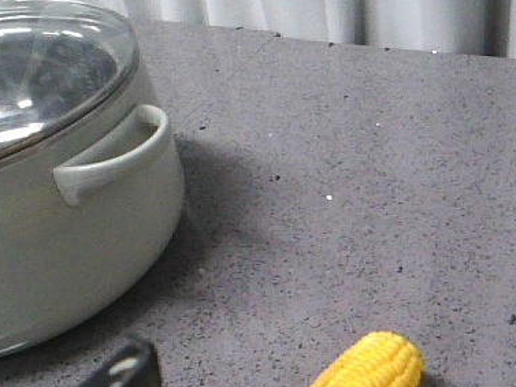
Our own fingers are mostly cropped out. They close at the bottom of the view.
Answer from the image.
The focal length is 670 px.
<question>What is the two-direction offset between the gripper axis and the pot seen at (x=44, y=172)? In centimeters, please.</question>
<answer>Move 15.3 cm left and 3.6 cm down.</answer>
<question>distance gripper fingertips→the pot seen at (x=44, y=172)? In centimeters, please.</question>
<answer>I'd put it at 28.1 cm.</answer>
